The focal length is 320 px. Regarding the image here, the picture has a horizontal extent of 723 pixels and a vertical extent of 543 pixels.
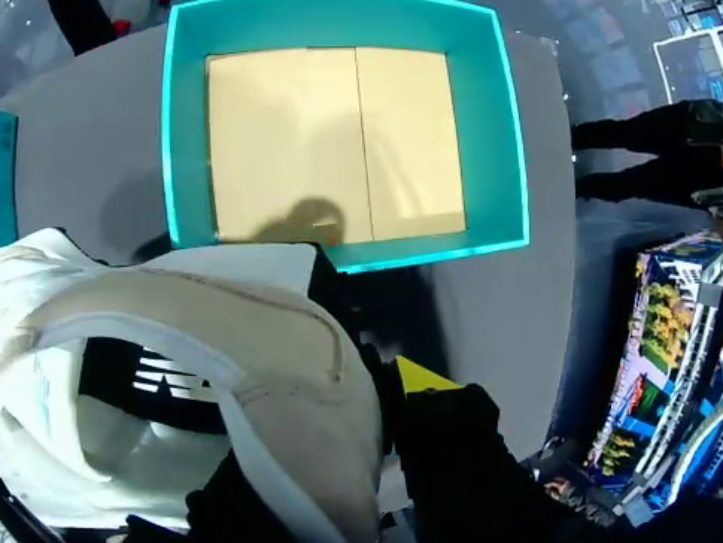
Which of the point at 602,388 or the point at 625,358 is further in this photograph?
the point at 602,388

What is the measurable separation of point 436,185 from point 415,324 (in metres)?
0.208

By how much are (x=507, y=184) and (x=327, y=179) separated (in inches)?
8.95

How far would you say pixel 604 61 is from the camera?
130.9cm

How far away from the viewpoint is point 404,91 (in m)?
0.391

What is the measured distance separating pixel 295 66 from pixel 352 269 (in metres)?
0.290

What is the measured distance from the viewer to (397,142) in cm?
40.5

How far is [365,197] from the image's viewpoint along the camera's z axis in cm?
41.2

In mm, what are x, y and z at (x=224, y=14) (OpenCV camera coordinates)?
(-152, -272, 232)

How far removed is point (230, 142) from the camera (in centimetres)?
35.7

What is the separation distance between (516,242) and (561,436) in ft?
7.837

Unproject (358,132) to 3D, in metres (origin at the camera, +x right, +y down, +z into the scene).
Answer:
(-0.005, -0.184, 0.391)

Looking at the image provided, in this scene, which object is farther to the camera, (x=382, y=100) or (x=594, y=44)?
(x=594, y=44)

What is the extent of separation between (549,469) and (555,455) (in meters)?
0.164

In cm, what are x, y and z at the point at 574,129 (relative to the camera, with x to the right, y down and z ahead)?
(107.0, -69.1, 120.0)

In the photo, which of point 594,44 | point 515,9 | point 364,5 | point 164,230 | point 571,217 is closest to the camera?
point 364,5

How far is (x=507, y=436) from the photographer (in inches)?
23.07

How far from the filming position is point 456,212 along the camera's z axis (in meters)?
0.445

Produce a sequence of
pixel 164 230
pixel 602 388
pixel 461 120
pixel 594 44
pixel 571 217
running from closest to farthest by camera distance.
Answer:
pixel 164 230 < pixel 461 120 < pixel 571 217 < pixel 594 44 < pixel 602 388

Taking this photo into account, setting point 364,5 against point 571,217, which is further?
point 571,217

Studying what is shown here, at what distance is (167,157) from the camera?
0.753ft

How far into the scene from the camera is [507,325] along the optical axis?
51.6 centimetres

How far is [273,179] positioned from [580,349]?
2.062 m
